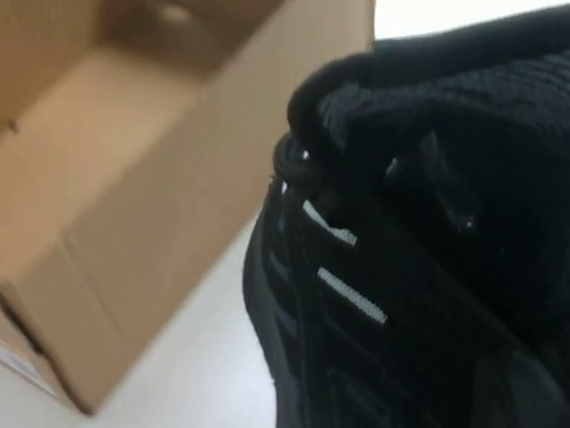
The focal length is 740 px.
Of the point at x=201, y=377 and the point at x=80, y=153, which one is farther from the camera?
the point at x=80, y=153
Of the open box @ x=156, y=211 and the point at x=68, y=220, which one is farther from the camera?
the open box @ x=156, y=211
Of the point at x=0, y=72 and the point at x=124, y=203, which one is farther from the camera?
the point at x=0, y=72
